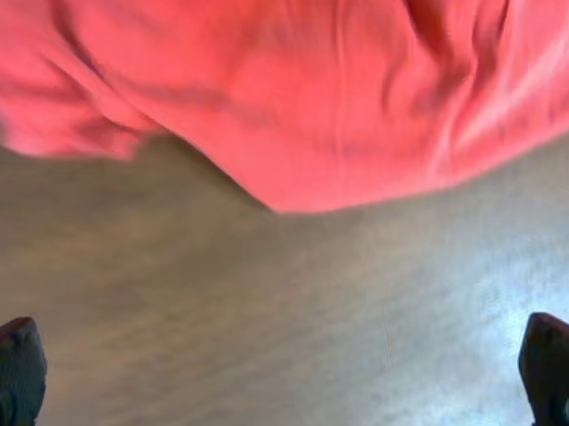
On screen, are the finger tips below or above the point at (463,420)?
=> In the picture, the finger tips are above the point at (463,420).
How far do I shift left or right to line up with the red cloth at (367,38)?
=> Maybe 4.7 cm to the right.
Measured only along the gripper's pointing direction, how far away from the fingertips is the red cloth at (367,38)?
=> About 21.5 cm, forward only.
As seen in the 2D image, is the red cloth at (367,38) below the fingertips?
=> No.
